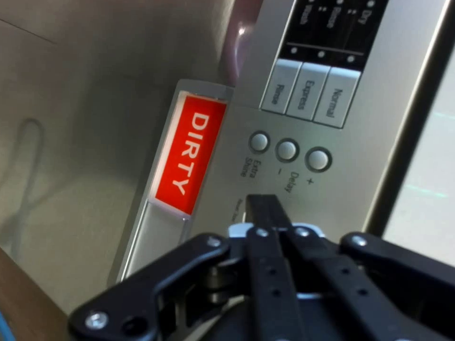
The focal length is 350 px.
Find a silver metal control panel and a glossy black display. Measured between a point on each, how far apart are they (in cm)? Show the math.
Silver metal control panel: pixel (360, 146), depth ≈ 17.2 cm
Glossy black display: pixel (332, 28), depth ≈ 18.5 cm
Difference across the image ≈ 6.4 cm
Depth difference = 18.5 − 17.2 = 1.3 cm
Total distance = √(difference across the image² + depth difference²) = √(6.4² + 1.3²) = 6.5 cm
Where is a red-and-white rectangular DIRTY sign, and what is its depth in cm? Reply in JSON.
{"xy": [190, 154], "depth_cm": 23.9}
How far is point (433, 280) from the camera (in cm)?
10.0
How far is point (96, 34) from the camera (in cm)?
33.7
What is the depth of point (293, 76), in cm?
19.1
